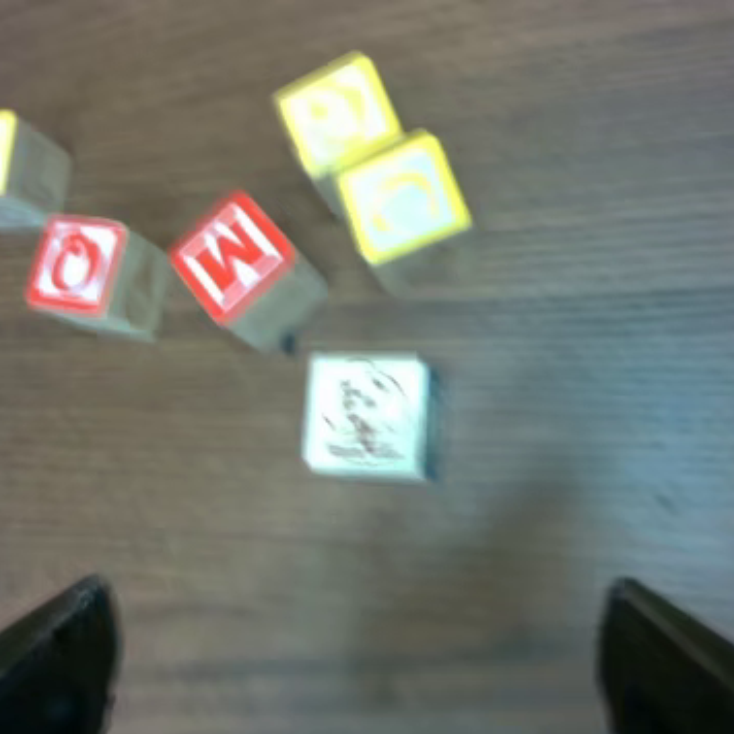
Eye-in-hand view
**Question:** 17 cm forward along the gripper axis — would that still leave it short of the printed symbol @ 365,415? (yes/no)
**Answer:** No.

